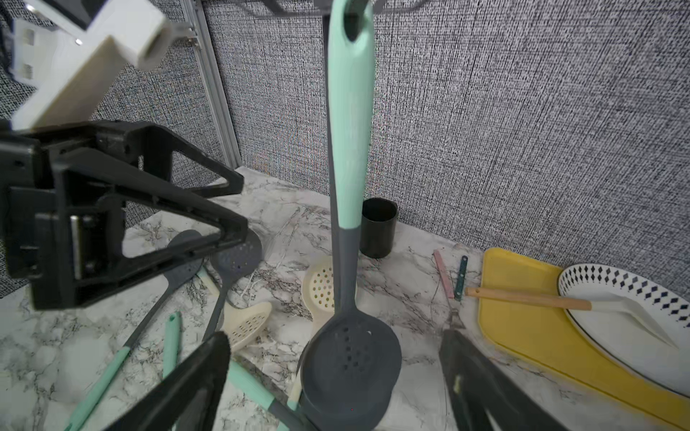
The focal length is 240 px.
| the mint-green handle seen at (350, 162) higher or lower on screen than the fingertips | Higher |
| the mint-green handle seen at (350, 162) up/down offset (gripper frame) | Up: 0.05 m |
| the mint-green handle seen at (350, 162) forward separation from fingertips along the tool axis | 0.07 m |
